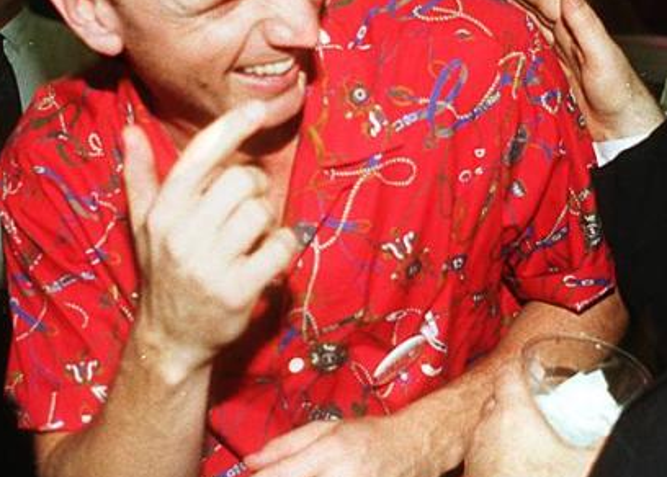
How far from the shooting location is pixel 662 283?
131 centimetres

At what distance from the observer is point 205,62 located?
119 cm

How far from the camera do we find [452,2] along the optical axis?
4.50 feet

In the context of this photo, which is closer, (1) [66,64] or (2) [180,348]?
(2) [180,348]

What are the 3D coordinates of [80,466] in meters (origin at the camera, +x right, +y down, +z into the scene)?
(-0.27, 0.24, 1.16)

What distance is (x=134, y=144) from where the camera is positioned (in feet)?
3.36

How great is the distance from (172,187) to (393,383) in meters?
0.50

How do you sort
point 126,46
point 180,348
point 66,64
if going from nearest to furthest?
point 180,348
point 126,46
point 66,64

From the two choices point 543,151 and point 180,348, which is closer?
point 180,348

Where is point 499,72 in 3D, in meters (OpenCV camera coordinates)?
(0.21, -0.21, 1.32)

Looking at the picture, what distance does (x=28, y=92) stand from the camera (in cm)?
238

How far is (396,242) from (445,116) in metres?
0.17

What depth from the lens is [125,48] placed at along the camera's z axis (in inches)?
49.3

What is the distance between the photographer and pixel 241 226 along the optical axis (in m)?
0.97

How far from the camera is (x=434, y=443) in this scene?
125cm

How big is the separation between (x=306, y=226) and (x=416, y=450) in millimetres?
293

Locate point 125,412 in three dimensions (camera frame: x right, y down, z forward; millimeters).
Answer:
(-210, 175, 1095)

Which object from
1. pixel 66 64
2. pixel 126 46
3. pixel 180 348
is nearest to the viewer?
pixel 180 348

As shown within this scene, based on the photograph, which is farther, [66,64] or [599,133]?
[66,64]

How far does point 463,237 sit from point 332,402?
26cm

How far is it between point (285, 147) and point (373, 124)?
11 centimetres

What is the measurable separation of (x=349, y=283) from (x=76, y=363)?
0.33 metres

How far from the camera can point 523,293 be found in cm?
145
